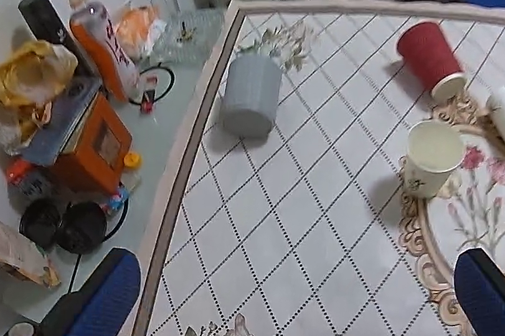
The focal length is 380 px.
Q1. If a scanner moves across this frame right to left, which of the grey cup at 248,108 or the white cup at 435,147 gets scanned earlier?
A1. The white cup.

Q2. If an object at the centre and the orange box at 89,164 were listed from right to left, would the orange box at 89,164 be listed before or after the centre object?
A2. After.

Q3. If the red ribbed cup at 424,46 started tipping sideways toward the grey cup at 248,108, which side of the red ribbed cup at 424,46, right or left as the camera sees it, would need a brace?
A3. Left.

Q4. A horizontal line sweeps down the photo from the top edge. Which of the red ribbed cup at 424,46 or the grey cup at 248,108 does it touch first?
A4. The red ribbed cup.

Q5. Viewed upside down, would the red ribbed cup at 424,46 look lower in the photo than the white cup at 435,147?
A5. Yes.

